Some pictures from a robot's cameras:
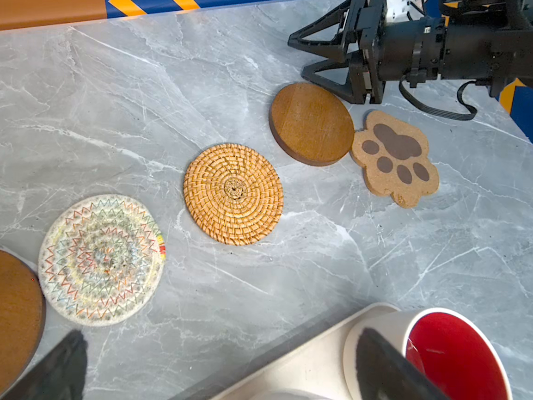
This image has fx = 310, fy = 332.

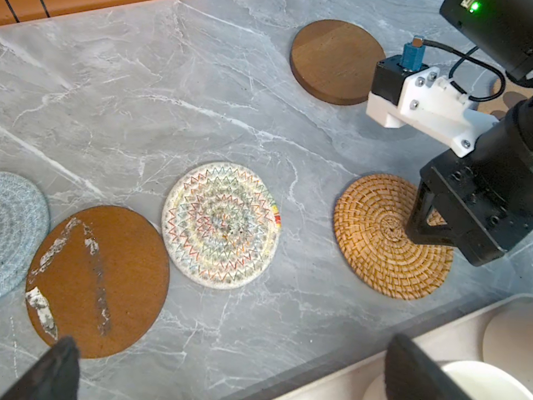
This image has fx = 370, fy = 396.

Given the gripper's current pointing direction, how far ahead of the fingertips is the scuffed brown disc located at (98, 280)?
6.2 inches.
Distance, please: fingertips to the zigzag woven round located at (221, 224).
9.1 inches.
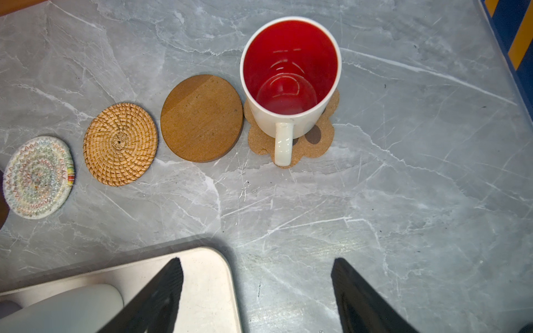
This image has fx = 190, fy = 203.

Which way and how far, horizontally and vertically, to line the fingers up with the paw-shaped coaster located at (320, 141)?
Right 2.9 inches, then up 0.2 inches.
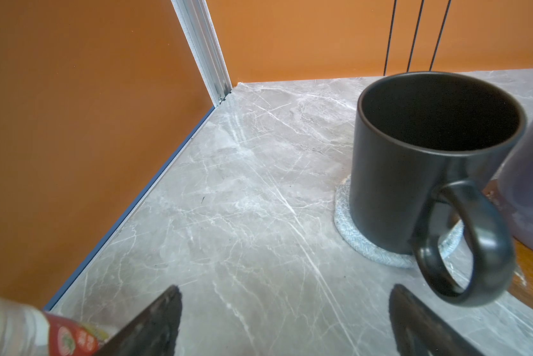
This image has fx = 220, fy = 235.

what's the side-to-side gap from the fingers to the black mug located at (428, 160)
Right 2.7 inches.
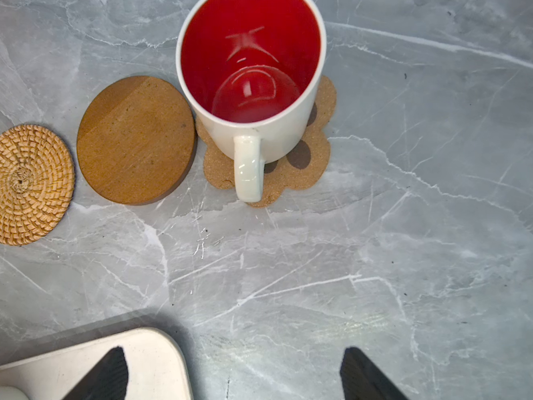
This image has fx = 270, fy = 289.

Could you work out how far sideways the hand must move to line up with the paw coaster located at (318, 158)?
Right 2.7 inches.
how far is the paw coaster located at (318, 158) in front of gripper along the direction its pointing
5.9 inches.
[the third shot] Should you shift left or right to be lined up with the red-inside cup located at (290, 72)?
Right.
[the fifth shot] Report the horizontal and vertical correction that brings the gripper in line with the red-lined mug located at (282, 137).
Right 1.2 inches, then up 1.9 inches.
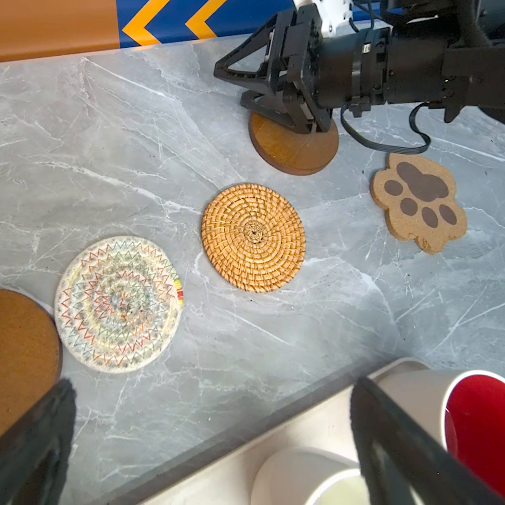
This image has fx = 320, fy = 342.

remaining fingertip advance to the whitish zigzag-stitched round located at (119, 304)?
5.8 inches.
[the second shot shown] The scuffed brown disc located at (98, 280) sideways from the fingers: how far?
Left 4.1 inches.
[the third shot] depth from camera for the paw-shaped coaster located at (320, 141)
8.9 inches.
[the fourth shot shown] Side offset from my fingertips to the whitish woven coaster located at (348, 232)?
Right 2.2 inches.
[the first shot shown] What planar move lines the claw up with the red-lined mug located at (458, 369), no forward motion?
Right 7.3 inches, then down 6.0 inches.
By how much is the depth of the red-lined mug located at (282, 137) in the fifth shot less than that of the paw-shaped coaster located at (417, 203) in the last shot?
7.9 inches.
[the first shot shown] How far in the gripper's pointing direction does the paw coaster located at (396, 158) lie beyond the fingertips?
11.5 inches.
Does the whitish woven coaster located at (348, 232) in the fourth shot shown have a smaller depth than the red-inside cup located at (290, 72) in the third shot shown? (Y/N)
Y.
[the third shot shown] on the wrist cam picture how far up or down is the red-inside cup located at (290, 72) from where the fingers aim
Up 3.0 inches.
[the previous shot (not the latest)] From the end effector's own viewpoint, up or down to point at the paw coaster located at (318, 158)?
Up.
